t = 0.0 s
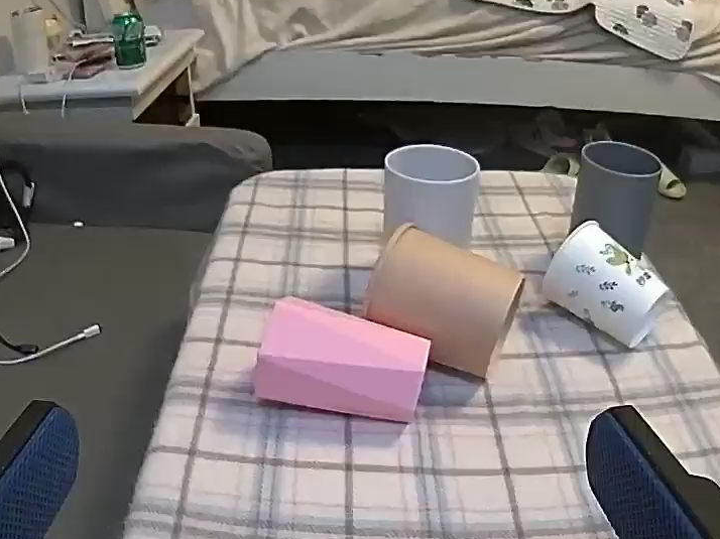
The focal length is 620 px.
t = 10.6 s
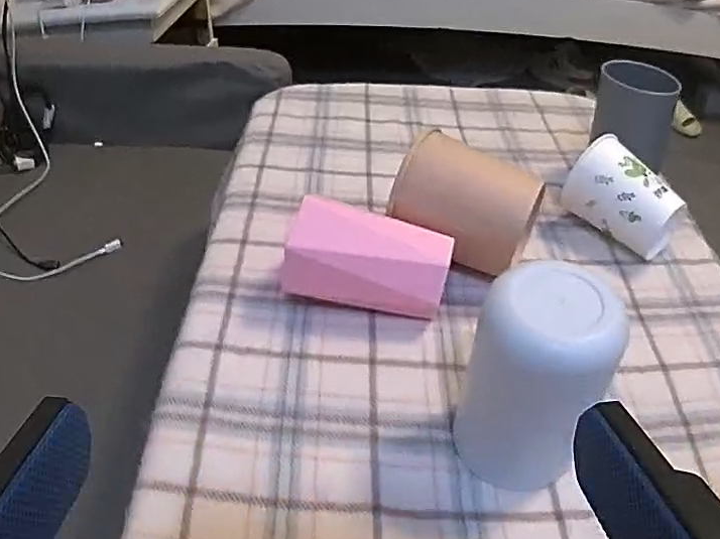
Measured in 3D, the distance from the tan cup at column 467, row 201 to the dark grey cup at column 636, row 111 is 190 millimeters.
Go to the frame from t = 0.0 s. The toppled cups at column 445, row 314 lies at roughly 374 millimeters from the camera.
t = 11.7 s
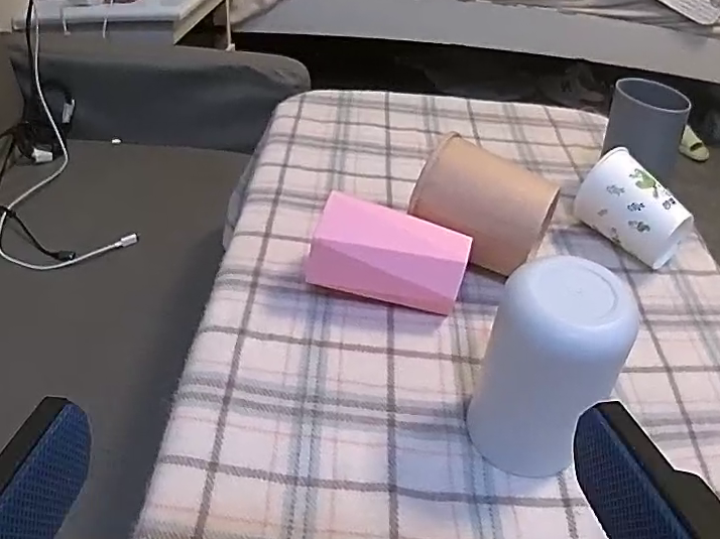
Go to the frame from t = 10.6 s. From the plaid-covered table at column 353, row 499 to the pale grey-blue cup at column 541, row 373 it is 115 millimeters.
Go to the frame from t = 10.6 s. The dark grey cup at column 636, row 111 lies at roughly 449 millimeters from the camera.
